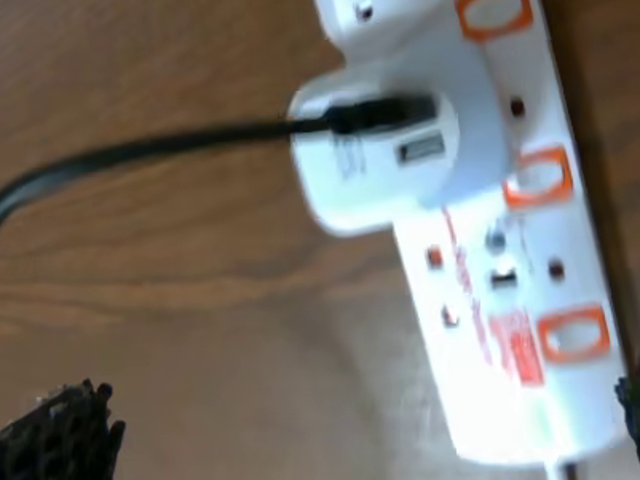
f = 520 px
<question>Is it point (x=589, y=249) or point (x=181, y=23) that's farther from the camera?</question>
<answer>Point (x=181, y=23)</answer>
<question>For point (x=270, y=155) and point (x=591, y=292), which is farther from the camera?</question>
<answer>Point (x=270, y=155)</answer>
<question>Tell me if point (x=592, y=439) is nearer to the camera than 7.8 cm.</question>
<answer>No</answer>
<question>From the camera's point of view, is point (x=297, y=369) more than 50 cm away?</question>
<answer>No</answer>
<question>Distance of point (x=591, y=292) relative to point (x=171, y=225), in centimetres? Round it.</question>
<answer>About 21 cm</answer>
